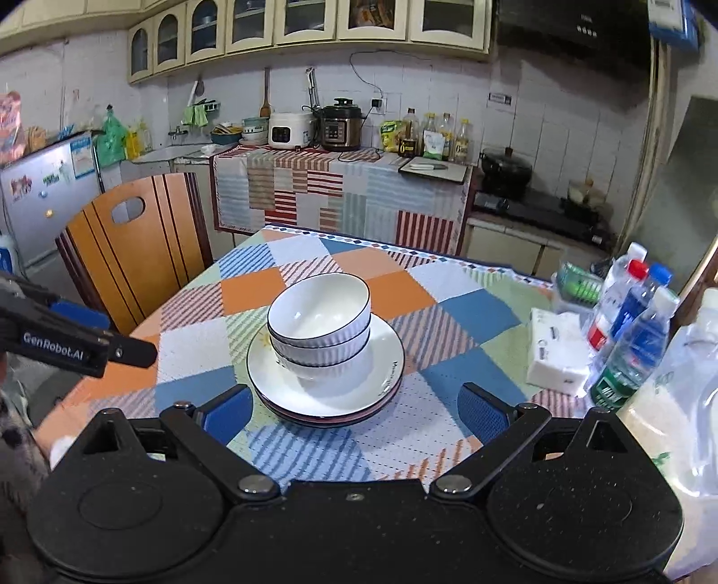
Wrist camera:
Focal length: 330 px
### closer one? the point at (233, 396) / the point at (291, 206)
The point at (233, 396).

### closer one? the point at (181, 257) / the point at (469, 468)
The point at (469, 468).

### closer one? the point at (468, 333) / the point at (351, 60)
The point at (468, 333).

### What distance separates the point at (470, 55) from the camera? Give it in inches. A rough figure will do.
46 inches.

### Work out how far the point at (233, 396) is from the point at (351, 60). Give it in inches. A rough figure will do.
76 inches.

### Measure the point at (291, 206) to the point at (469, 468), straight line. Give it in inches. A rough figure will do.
66 inches.

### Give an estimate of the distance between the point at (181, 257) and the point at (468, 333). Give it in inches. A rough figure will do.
28 inches.

